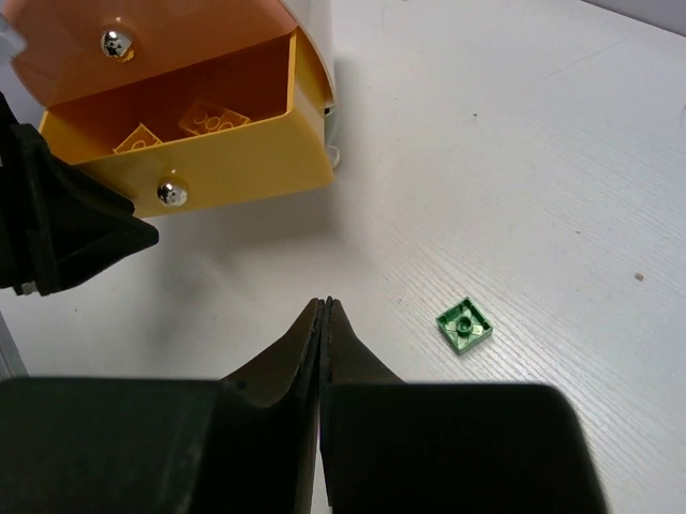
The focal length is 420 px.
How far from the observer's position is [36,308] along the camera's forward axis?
0.50 meters

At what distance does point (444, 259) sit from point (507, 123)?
0.496 ft

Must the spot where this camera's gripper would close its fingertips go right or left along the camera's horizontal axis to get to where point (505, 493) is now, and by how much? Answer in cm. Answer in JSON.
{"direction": "right", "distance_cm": 1.8}

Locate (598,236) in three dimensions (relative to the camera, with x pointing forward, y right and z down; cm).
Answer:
(34.2, 21.0, -2.2)

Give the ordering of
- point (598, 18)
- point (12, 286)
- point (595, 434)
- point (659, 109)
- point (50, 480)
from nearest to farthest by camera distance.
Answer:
point (50, 480) → point (12, 286) → point (595, 434) → point (659, 109) → point (598, 18)

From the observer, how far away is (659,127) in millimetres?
358

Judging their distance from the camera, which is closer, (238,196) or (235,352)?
(238,196)

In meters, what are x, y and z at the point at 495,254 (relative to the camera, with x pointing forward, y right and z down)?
(0.362, 0.132, -0.008)

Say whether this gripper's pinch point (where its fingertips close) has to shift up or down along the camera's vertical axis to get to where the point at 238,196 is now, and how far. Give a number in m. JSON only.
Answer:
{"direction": "up", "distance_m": 0.066}

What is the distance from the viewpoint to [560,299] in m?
0.33

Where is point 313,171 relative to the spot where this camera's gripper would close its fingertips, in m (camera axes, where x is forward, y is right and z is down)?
(0.144, -0.015, -0.080)

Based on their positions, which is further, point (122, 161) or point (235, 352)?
point (235, 352)

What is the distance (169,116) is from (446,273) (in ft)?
0.91

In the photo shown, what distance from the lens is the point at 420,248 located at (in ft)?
1.26

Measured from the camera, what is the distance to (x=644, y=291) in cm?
31.8

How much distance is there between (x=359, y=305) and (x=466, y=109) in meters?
0.23

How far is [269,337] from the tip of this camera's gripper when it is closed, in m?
0.26

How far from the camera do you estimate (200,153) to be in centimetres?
27.1

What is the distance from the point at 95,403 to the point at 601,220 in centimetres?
39.4

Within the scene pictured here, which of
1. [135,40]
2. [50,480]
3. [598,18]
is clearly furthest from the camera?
[598,18]

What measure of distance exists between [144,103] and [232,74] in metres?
0.09

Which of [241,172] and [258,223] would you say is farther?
[258,223]

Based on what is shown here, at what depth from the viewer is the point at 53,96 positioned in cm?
31.4

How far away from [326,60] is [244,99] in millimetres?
82

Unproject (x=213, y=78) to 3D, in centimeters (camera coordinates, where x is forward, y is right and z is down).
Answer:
(34.0, -10.6, -15.1)

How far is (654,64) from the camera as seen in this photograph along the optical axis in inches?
14.93

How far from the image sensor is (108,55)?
10.55 inches
